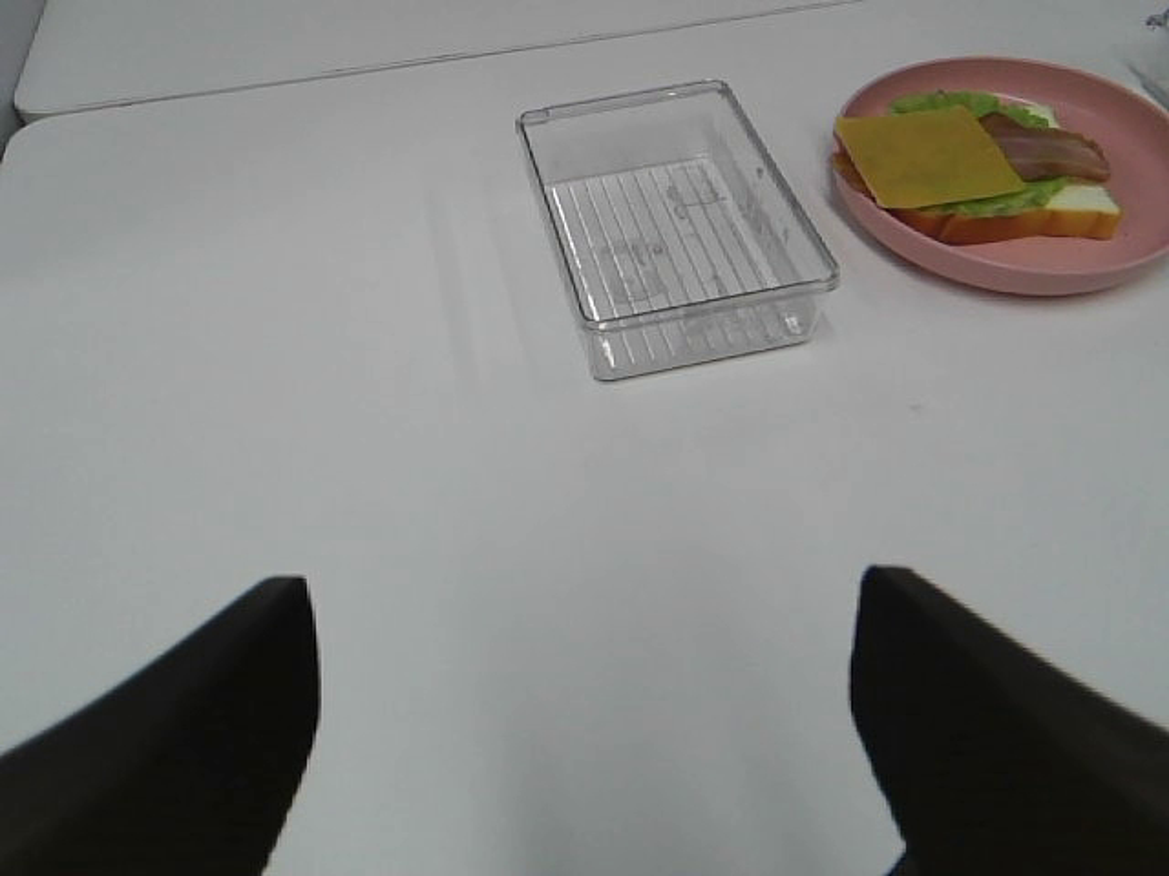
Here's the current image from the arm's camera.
How far off is the yellow cheese slice located at 932,156 from whoever took this picture?
Answer:
20.8 inches
Is the yellow cheese slice located at 932,156 small enough across to fit a 7 inches opening?
Answer:
Yes
How far is the bacon strip located at 1042,154 located from the yellow cheese slice located at 932,156?
Answer:
2.5 inches
What is the depth value of the bacon strip located at 1042,154?
Answer:
20.8 inches
